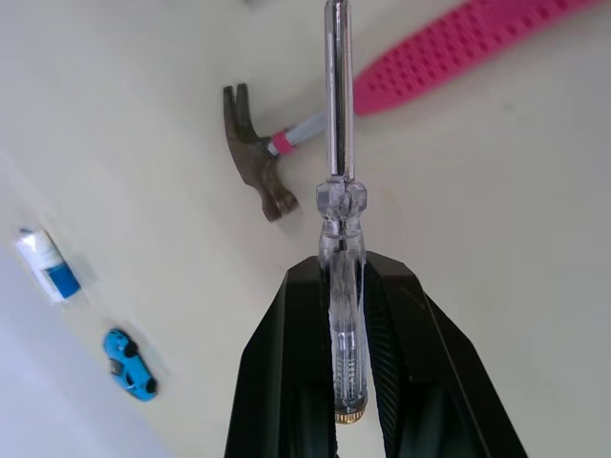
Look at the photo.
**Question:** Where along the depth axis is point x=456, y=336, counting from the camera, in mm? Roughly is fine. Just the number.
**Answer:** 65

**Question:** depth from camera for point x=354, y=233
Give it in mm. Roughly is fine. Just the number.
**Answer:** 93

**Question:** Distance of point x=363, y=261 from the lens, in mm? Roughly is fine. Just the number.
**Answer:** 94

